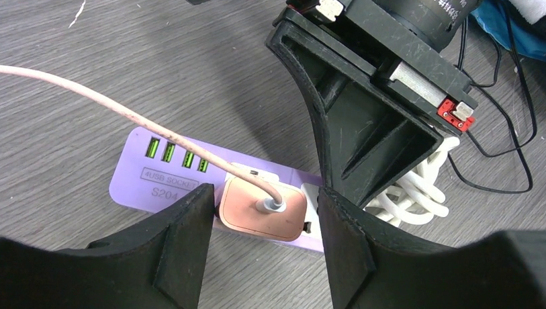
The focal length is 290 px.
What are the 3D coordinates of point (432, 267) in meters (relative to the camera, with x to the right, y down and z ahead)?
(0.026, 0.018, 0.047)

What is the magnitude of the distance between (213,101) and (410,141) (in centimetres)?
13.9

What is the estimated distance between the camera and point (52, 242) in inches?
6.67

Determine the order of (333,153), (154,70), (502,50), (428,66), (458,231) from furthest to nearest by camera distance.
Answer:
1. (502,50)
2. (458,231)
3. (154,70)
4. (333,153)
5. (428,66)

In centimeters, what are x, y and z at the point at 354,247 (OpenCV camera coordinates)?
(2.4, 2.8, 8.6)

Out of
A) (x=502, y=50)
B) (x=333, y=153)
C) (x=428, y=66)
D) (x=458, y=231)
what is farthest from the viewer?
(x=502, y=50)

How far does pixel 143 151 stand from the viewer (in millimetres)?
169

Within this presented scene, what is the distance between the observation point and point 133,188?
16.3 cm

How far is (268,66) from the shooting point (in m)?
0.241

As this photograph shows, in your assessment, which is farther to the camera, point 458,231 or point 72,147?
point 458,231

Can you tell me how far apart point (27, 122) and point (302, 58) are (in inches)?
6.96

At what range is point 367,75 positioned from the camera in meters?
0.133

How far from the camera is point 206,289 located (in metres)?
0.187

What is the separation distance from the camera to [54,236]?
6.71 inches

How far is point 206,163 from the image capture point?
177mm

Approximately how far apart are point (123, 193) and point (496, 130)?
0.350 metres

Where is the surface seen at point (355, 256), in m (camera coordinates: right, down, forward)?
(0.024, 0.030, 0.084)

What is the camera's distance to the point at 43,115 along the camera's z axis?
0.605 feet

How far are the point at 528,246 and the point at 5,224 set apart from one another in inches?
9.03

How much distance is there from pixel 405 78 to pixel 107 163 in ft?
0.596

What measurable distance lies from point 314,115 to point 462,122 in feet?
0.229

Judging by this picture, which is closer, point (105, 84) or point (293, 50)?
point (293, 50)

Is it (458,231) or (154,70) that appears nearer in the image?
(154,70)
